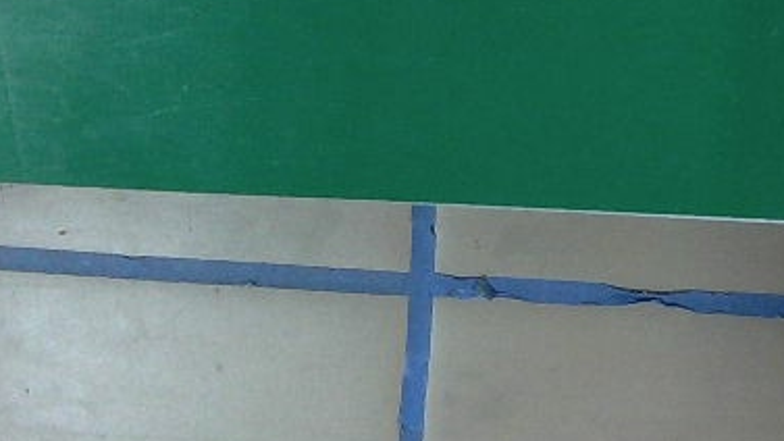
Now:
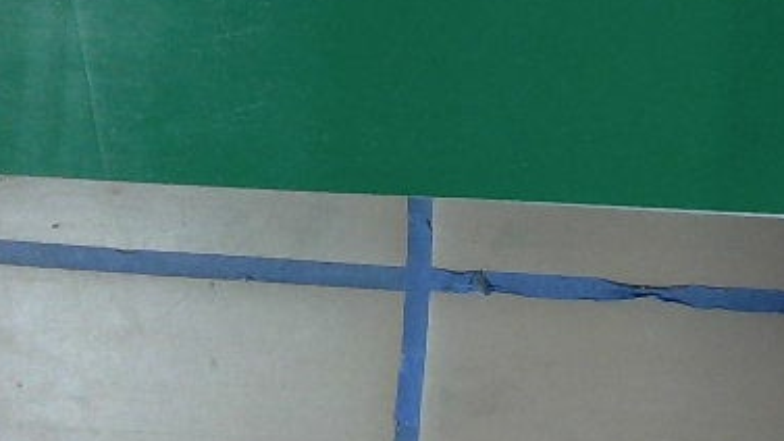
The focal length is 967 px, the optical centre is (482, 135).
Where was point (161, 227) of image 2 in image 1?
[167, 234]
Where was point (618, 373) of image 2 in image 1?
[621, 377]
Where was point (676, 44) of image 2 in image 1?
[677, 52]
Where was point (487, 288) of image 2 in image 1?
[490, 293]
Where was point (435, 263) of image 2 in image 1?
[438, 268]
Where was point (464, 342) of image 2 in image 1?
[468, 346]
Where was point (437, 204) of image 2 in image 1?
[439, 210]
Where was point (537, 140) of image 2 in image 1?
[539, 147]
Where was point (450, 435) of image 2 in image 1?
[454, 439]
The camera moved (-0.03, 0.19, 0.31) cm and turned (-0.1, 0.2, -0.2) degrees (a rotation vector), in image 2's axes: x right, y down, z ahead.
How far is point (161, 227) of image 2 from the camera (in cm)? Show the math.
Same point in image 1: (167, 234)
Lens distortion: small
Without the rotation = (167, 234) rotated by (0.1, -0.2, 0.2) degrees = (163, 231)
Shift in y = 231 − 227 = 4 px, too small to triangulate
Depth ≈ 38.9 cm
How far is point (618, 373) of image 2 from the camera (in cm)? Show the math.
Same point in image 1: (621, 377)
Lens distortion: small
Without the rotation = (621, 377) rotated by (0.1, -0.2, 0.2) degrees = (617, 376)
Shift in y = 376 − 373 = 3 px, too small to triangulate
Depth ≈ 39.4 cm
